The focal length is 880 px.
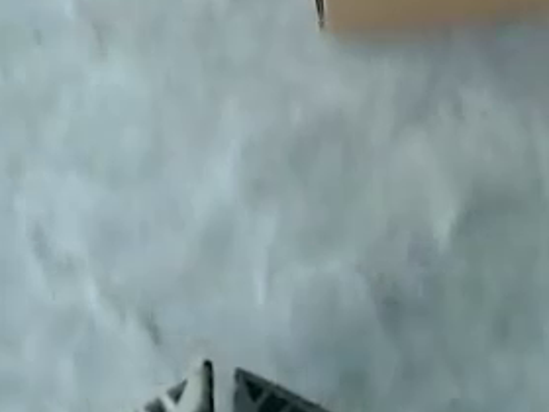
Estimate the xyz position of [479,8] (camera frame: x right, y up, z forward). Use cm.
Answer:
(4.6, 4.5, 20.1)

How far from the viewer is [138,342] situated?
7.27 inches

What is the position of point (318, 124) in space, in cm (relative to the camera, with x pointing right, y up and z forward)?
(1.0, 1.8, 20.1)

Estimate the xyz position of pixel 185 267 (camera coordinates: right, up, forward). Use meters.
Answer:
(-0.019, -0.013, 0.191)

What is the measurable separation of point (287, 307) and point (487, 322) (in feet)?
0.133

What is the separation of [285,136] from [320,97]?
13 millimetres

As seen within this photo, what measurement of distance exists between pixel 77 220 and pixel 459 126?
0.088 m

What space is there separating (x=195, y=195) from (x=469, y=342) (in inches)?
2.71

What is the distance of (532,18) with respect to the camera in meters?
0.202

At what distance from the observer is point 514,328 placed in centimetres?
17.1

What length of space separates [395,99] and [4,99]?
95 millimetres

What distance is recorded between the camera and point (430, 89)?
0.653ft

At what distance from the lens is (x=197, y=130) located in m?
0.208

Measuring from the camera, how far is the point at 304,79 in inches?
8.19

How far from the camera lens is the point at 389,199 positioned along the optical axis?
0.189 m

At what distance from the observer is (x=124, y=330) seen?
187mm

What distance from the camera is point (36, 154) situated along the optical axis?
0.689 feet

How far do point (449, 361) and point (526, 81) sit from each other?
0.067m
